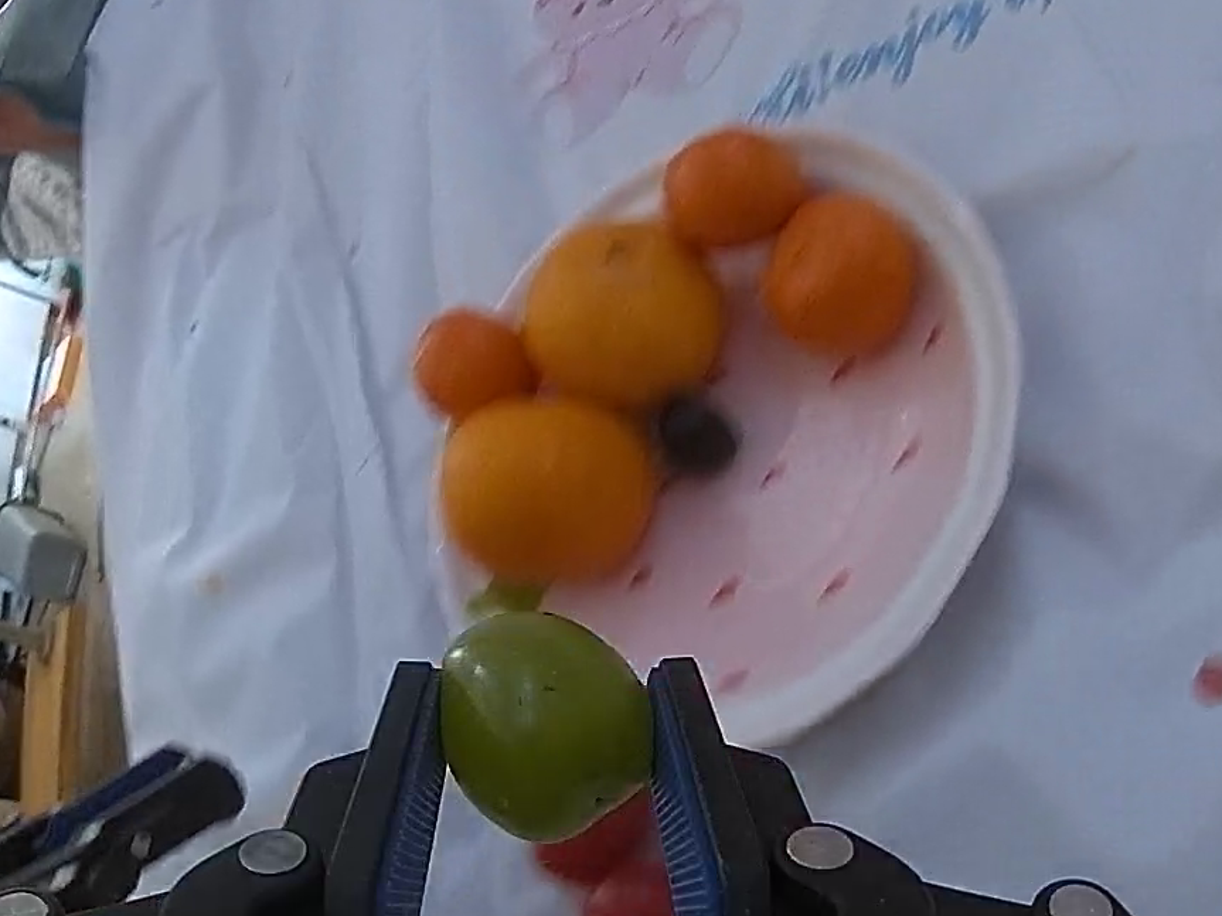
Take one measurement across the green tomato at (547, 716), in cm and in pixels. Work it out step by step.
Actual size ≈ 2.9 cm
Endpoints: (488, 821), (594, 635)
Apparent size = sqrt((594 - 488)^2 + (821 - 635)^2) = 214 px
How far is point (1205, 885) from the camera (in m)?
0.126
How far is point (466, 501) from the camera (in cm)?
25.3
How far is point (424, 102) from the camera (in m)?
0.405
